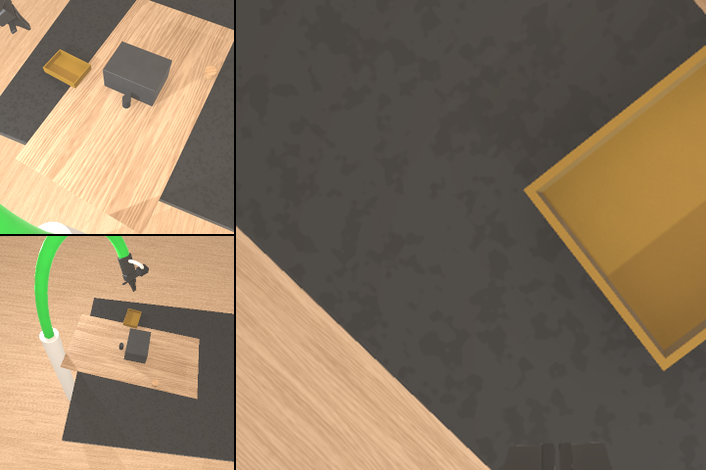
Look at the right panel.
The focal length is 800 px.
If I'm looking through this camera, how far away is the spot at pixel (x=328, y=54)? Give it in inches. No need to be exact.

Around 11 in

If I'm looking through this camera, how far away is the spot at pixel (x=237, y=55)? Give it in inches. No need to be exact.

Around 12 in

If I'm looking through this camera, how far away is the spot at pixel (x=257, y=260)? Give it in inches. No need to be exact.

Around 48 in

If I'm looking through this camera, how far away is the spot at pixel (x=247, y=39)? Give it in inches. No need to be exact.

Around 12 in

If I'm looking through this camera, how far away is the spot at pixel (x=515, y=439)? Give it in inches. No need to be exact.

Around 11 in

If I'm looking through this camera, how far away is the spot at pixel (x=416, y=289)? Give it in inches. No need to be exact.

Around 11 in

